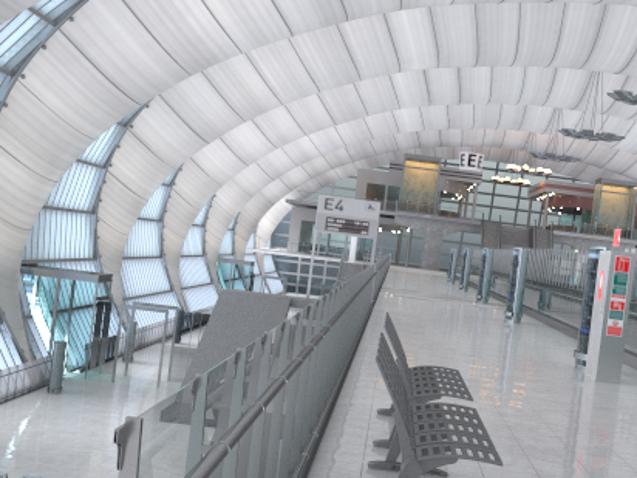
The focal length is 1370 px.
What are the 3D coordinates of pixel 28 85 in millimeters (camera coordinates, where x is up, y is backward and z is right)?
(5108, -47266, -9597)

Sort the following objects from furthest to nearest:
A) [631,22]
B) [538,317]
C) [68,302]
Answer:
[631,22] → [68,302] → [538,317]

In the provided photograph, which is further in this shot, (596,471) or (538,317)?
(538,317)

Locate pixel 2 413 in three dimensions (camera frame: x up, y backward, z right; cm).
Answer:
(-536, -4331, -960)

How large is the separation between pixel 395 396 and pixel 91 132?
44.8 m

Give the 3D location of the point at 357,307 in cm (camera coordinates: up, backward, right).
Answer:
(-100, -2022, 59)

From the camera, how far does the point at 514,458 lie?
10323 millimetres

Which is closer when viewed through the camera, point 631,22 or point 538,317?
point 538,317

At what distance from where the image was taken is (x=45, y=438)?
130 ft

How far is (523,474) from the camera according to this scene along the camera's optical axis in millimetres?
9608

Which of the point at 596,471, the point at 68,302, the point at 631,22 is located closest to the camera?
the point at 596,471

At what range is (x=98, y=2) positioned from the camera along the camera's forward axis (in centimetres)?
4570

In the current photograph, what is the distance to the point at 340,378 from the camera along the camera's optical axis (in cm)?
1378

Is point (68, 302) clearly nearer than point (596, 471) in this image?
No

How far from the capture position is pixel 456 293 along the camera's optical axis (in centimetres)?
5558

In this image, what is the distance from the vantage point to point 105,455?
124ft

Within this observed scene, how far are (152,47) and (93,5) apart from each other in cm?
307

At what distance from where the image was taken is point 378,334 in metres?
23.2

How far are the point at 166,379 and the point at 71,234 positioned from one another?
40.4 ft

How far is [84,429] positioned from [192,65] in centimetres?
1497

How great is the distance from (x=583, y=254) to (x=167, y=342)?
19.3 metres

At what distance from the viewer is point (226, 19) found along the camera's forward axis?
48.1 metres

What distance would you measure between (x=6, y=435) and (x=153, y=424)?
37.5 m
